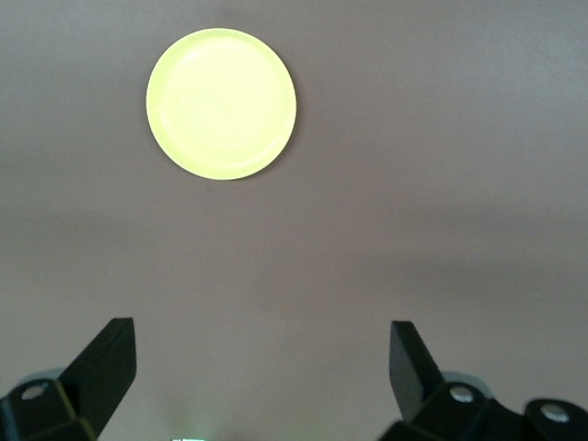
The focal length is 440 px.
**Question:** How far do I shift left or right to line up with the yellow plate located at (220, 93)?
**Answer:** 3.2 inches to the left.

**Question:** The yellow plate located at (220, 93) — how far ahead of the fingertips along the approach axis?
**Answer:** Approx. 15.5 inches.

